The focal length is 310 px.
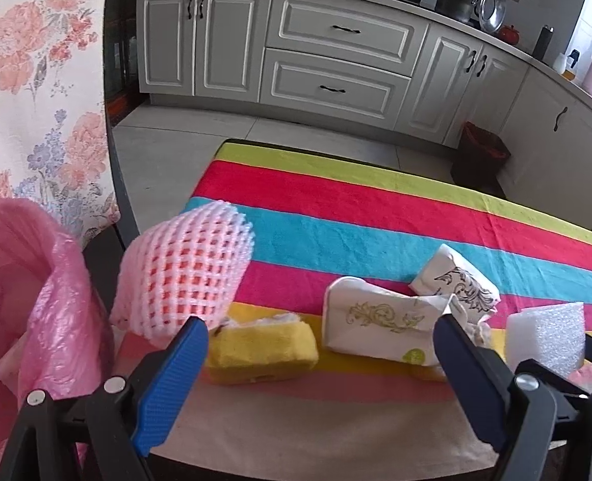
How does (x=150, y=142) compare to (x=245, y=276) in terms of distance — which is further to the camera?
(x=150, y=142)

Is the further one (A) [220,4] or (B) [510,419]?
(A) [220,4]

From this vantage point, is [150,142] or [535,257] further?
[150,142]

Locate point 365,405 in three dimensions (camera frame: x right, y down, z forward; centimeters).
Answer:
(4.7, 11.7, 19.7)

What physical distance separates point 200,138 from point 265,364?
1507 mm

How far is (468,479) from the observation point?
0.506ft

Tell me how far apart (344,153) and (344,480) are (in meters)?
1.513

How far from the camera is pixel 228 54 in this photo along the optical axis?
137.6 cm

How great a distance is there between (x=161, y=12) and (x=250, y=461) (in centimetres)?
180.8

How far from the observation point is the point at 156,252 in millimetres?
176

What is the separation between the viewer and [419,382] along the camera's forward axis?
210 mm

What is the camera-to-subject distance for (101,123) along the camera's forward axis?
0.419 metres

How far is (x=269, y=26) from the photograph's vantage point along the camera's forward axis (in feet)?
4.090

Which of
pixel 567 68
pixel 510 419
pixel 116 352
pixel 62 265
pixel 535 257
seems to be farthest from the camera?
pixel 567 68

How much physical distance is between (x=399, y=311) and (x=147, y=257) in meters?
0.161

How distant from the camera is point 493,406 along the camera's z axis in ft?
0.210

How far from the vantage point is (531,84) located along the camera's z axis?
1099 mm

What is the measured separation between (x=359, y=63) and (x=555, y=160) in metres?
1.010

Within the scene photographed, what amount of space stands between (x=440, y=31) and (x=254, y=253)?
147.2cm

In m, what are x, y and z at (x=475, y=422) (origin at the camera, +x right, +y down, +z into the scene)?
(0.052, 0.055, 0.071)

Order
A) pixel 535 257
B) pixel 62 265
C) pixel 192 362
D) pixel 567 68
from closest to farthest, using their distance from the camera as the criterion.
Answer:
1. pixel 192 362
2. pixel 62 265
3. pixel 535 257
4. pixel 567 68

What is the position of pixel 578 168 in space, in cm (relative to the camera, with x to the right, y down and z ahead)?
(106.5, -27.5, 81.0)

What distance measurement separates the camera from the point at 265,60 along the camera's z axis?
138.6 cm
